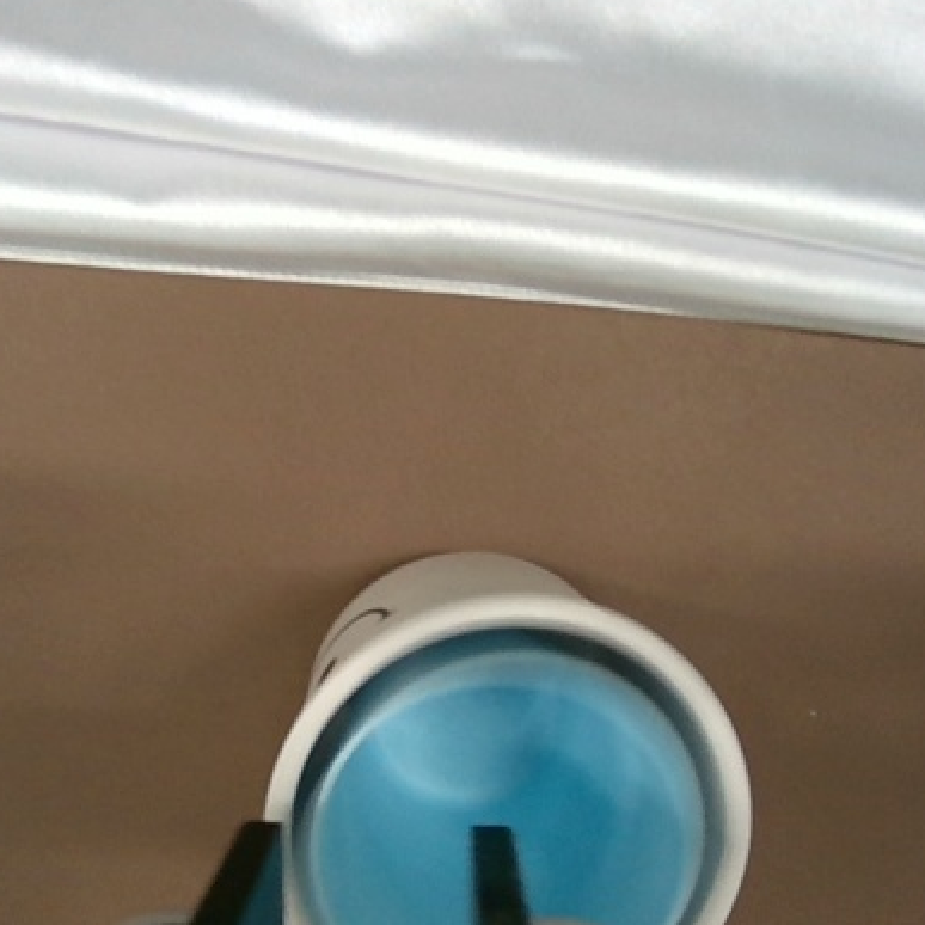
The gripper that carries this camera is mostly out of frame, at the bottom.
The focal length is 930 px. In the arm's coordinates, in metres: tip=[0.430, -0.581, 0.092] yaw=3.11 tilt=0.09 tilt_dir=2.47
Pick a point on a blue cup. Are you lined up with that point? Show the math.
Blue cup: pixel (495, 785)
Where the gripper would land: (374, 872)
Gap right in the image: about 0.026 m
Gap up in the image: about 0.009 m
Image right, in the arm's axes = (cos(yaw), sin(yaw)) = (cos(3.11), sin(3.11)) = (-1.000, 0.032)
Image up, in the arm's axes = (-sin(yaw), cos(yaw)) = (-0.032, -1.000)
Move = gap right * image right + gap up * image up = 0.026 * (-1.000, 0.032) + 0.009 * (-0.032, -1.000) = (-0.026, -0.008) m
Goal = tip + move = (0.430, -0.581) + (-0.026, -0.008) = (0.404, -0.589) m
Length of the move = sqrt((-0.026)^2 + (-0.008)^2) = 0.027 m
Lined up (within 0.02 m)? 0.027 >= 0.02, so no
